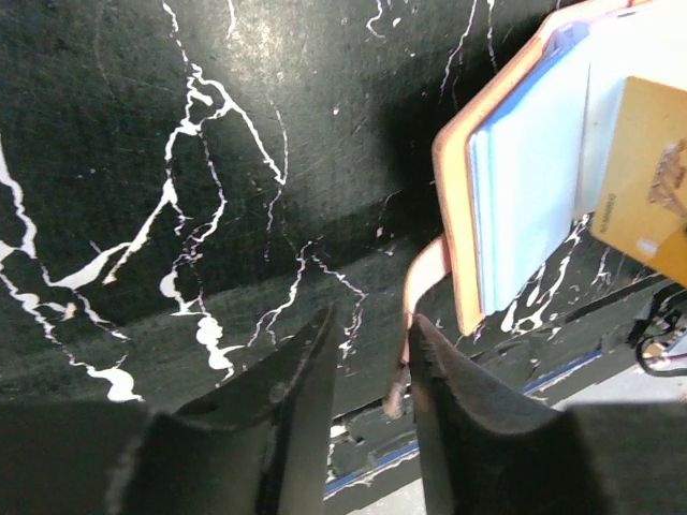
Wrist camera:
Straight-line distance from the fingertips of the gripper to the salmon leather holder at (452,193): greater than 100mm? Answer yes or no. No
which direction does the salmon leather holder at (452,193) need to be dragged to reach the thin gold plastic card, right or left? Right
fingertips short of the thin gold plastic card after moving the gripper 100mm forward? Answer yes or no. No
